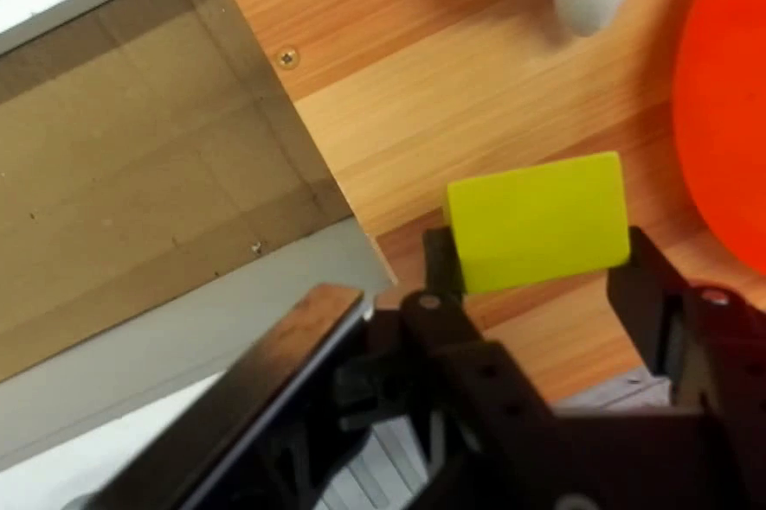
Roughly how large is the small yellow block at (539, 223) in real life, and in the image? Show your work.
Physical span ≈ 4.3 cm
Edge pixels: (455, 240), (625, 206)
Span in pixels = √((625 − 455)² + (240 − 206)²) = 173 px
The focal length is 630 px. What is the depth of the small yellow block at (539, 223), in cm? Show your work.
Depth = focal length × physical span ÷ span in pixels = 630 × 4.3 ÷ 173 = 15.7 cm
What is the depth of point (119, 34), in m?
0.288
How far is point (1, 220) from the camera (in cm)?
31.6
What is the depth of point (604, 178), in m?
0.155
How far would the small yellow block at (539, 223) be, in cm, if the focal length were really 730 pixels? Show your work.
Depth = focal length × physical span ÷ span in pixels = 730 × 4.3 ÷ 173 = 18.1 cm
